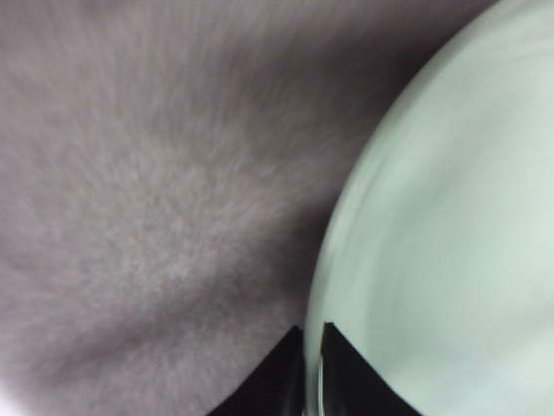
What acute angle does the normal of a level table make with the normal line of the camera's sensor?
18°
